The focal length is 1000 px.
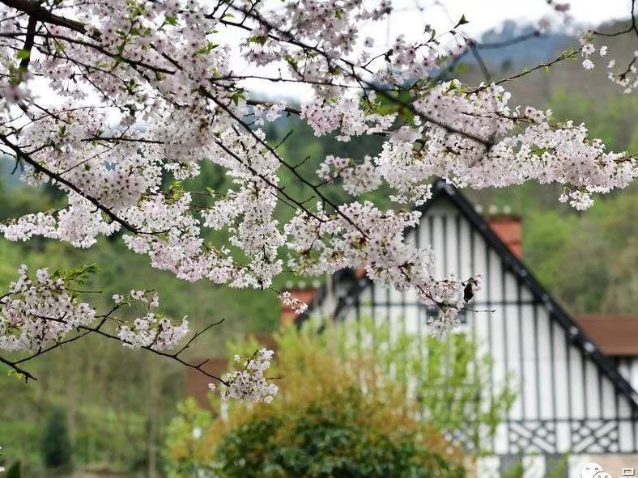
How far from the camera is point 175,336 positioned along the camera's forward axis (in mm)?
3300

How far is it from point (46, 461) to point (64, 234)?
68.4 feet

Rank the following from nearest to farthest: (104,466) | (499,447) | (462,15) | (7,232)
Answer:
(462,15)
(7,232)
(499,447)
(104,466)

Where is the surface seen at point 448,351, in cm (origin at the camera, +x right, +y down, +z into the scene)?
(154, 133, 1183)

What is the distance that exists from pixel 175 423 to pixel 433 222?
173 inches

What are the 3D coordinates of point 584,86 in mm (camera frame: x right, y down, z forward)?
(14341, -8233, 54131)

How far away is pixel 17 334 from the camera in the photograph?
316 cm

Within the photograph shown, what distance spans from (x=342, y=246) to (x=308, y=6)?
74cm

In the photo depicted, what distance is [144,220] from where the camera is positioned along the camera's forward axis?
3.59m

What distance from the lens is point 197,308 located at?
1062 inches

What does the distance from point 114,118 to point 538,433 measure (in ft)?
36.8

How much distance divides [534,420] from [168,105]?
11.4 m

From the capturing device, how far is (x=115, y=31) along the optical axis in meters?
2.65

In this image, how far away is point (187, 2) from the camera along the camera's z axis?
264 centimetres

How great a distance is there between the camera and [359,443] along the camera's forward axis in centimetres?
897

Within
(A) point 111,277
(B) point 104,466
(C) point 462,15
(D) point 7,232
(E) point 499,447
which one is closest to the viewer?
(C) point 462,15

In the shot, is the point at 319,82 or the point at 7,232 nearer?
the point at 319,82

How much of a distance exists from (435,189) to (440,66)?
10634mm

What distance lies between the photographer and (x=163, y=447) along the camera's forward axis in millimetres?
23306

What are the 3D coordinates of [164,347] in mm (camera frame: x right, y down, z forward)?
(-523, 368, 3383)

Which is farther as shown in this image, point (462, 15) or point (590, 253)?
point (590, 253)

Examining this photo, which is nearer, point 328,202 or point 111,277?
point 328,202

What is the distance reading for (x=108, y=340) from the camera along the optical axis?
22.1 m
